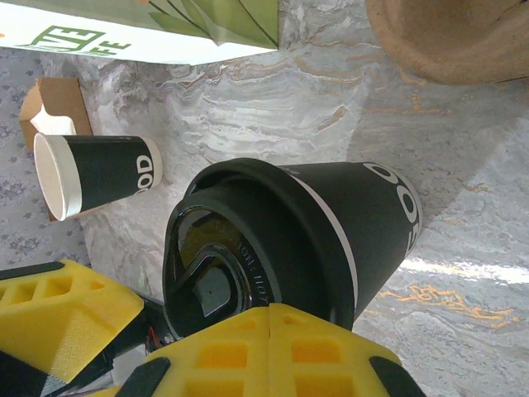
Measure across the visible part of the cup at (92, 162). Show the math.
True size ≈ 12.7 cm
Endpoints: (38, 180), (153, 142)
Size in pixels = √((153 - 38)² + (180 - 142)²) = 121 px
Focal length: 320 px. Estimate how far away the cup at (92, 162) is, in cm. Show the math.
Depth = focal length × true size / size in pixels = 320 × 12.7 / 121 = 33.6 cm
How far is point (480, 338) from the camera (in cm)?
17.3
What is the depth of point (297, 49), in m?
0.215
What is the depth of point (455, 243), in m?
0.172
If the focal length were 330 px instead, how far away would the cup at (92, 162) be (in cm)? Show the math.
Depth = focal length × true size / size in pixels = 330 × 12.7 / 121 = 34.6 cm
